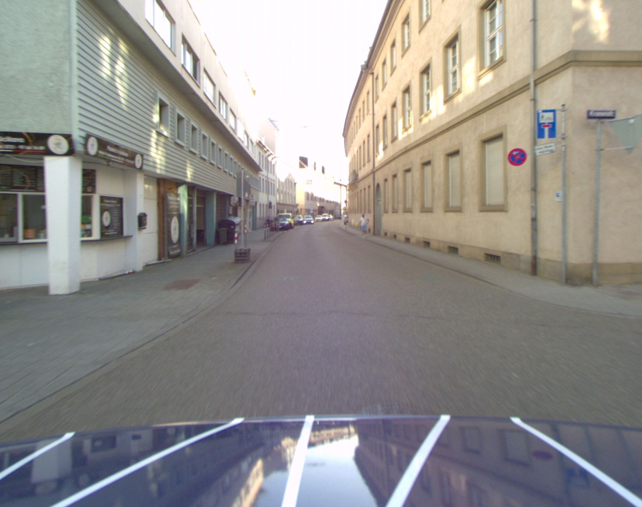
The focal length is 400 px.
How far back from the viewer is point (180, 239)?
15.9 m

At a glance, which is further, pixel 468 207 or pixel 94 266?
pixel 468 207

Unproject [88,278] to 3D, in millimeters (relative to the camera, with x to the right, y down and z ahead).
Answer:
(-5725, 590, 9736)

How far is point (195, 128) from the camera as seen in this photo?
16.2m

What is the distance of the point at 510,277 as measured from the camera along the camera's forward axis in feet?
35.5

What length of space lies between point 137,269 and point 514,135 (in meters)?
11.1

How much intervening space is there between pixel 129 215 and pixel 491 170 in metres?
10.9

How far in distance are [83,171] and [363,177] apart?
29374 millimetres

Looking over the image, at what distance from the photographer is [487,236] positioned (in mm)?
12429

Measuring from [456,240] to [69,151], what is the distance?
1226 centimetres

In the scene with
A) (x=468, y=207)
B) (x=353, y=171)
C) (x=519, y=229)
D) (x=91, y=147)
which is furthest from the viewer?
(x=353, y=171)

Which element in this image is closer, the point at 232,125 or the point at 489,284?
the point at 489,284

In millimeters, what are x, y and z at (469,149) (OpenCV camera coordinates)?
(4927, -3522, 13266)

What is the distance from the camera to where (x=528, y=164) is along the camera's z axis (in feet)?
33.1

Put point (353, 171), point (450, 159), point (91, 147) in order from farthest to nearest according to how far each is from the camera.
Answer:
point (353, 171) > point (450, 159) > point (91, 147)

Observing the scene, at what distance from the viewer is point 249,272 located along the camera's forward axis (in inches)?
473

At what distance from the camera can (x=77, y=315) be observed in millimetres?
7153

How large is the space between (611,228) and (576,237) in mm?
772

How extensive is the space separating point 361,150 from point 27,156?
33.5 meters

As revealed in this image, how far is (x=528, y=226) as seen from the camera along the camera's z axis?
33.5ft

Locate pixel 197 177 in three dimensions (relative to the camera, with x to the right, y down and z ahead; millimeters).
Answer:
(-5403, -3340, 16988)

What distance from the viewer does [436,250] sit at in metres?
16.8

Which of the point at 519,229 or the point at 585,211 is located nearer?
the point at 585,211
